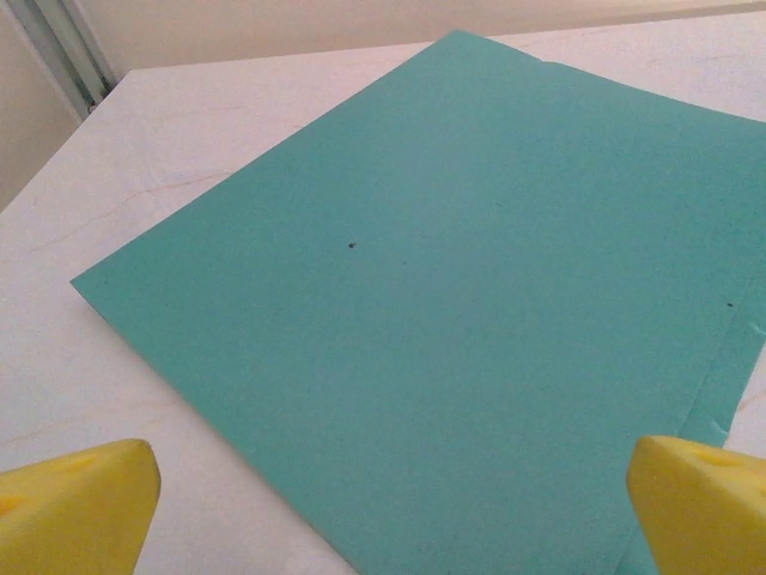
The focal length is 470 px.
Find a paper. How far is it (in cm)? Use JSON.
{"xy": [487, 278], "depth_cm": 21.0}
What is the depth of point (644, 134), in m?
0.267
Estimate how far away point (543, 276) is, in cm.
20.8
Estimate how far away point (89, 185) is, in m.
0.302
